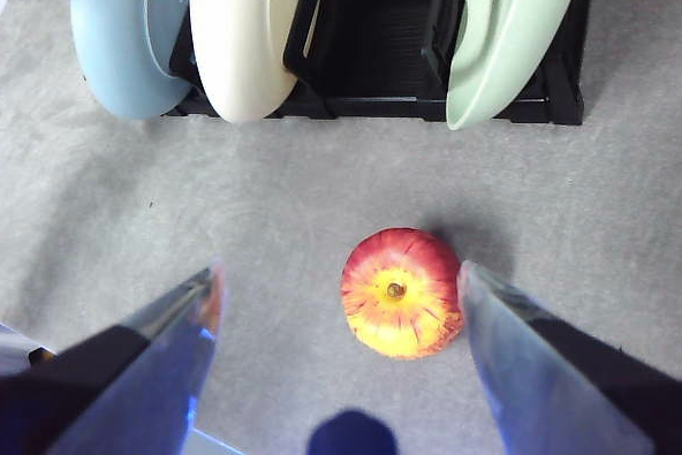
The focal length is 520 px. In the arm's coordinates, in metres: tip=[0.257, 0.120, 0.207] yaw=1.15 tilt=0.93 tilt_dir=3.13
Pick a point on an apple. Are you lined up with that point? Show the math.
Apple: at (393, 264)
Going straight down, the gripper lands at: (505, 365)
Offset right in the image ≈ -0.039 m
Offset up in the image ≈ 0.046 m
Image right, in the arm's axes = (cos(yaw), sin(yaw)) = (cos(1.15), sin(1.15)) = (0.408, 0.913)
Image up, in the arm's axes = (-sin(yaw), cos(yaw)) = (-0.913, 0.408)
Move = offset right * image right + offset up * image up = -0.039 * (0.408, 0.913) + 0.046 * (-0.913, 0.408) = (-0.058, -0.017) m
Goal = tip + move = (0.257, 0.120) + (-0.058, -0.017) = (0.199, 0.103) m
Distance to move = sqrt((-0.058)^2 + (-0.017)^2) = 0.060 m
Lined up (within 0.02 m)? 0.060 >= 0.02, so no
